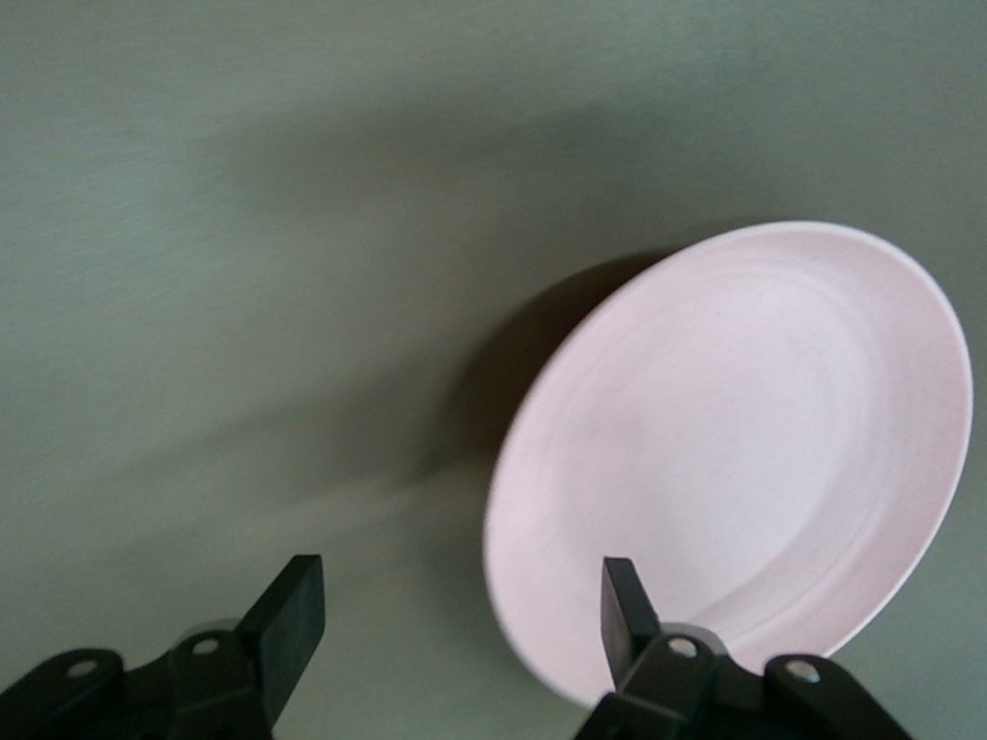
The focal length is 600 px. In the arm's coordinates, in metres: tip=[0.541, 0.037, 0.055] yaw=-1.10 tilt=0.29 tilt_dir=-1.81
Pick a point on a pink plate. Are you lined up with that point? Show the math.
Pink plate: pixel (742, 449)
Going straight down, the gripper lands at: (433, 502)
Offset right in the image ~ 0.125 m
Offset up in the image ~ 0.009 m
Image right, in the arm's axes = (cos(yaw), sin(yaw)) = (cos(-1.10), sin(-1.10)) = (0.454, -0.891)
Image up, in the arm's axes = (-sin(yaw), cos(yaw)) = (0.891, 0.454)
Move = offset right * image right + offset up * image up = 0.125 * (0.454, -0.891) + 0.009 * (0.891, 0.454) = (0.065, -0.107) m
Target = tip + move = (0.541, 0.037) + (0.065, -0.107) = (0.606, -0.070) m
Length of the move = sqrt(0.065**2 + (-0.107)**2) = 0.125 m
Lined up (within 0.02 m)? 0.125 >= 0.02, so no
